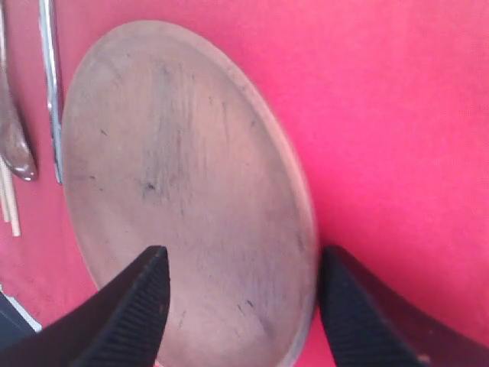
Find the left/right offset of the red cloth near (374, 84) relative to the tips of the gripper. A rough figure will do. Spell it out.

Right: thirty-three millimetres

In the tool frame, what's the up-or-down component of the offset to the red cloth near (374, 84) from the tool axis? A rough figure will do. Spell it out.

Up: fifty-nine millimetres

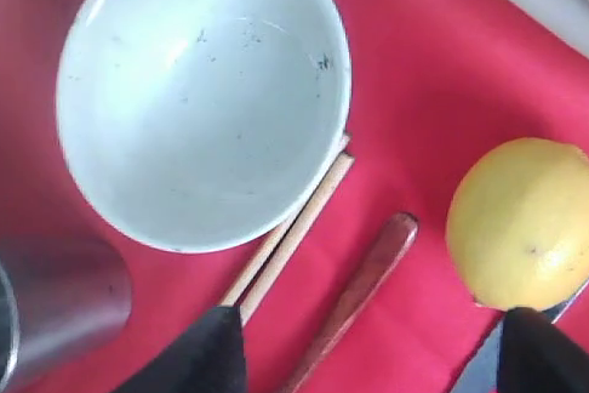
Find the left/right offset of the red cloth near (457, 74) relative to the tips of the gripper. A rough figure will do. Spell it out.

Right: thirty-eight millimetres

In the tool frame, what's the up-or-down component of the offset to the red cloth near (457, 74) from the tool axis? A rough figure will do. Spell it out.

Up: twenty-eight millimetres

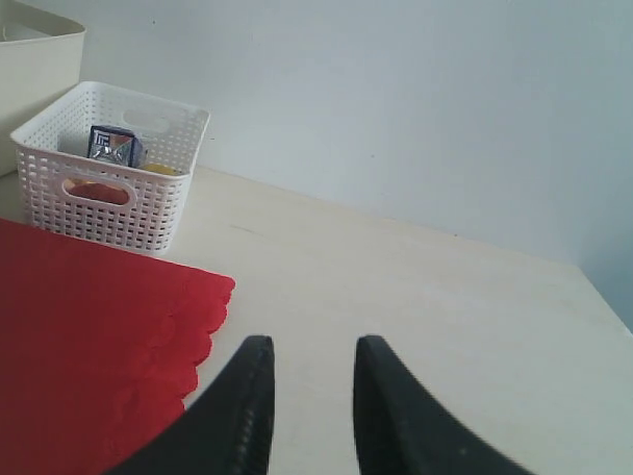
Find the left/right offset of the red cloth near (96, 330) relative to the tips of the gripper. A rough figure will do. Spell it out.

Left: one hundred fifty-six millimetres

